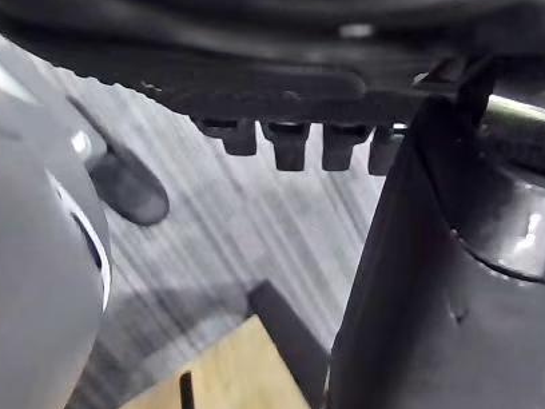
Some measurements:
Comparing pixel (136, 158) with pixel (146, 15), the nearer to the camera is pixel (146, 15).
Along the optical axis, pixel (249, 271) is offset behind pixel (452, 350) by 64.2 centimeters.
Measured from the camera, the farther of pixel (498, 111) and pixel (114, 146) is pixel (114, 146).
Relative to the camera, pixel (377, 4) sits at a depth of 4.4 centimeters.
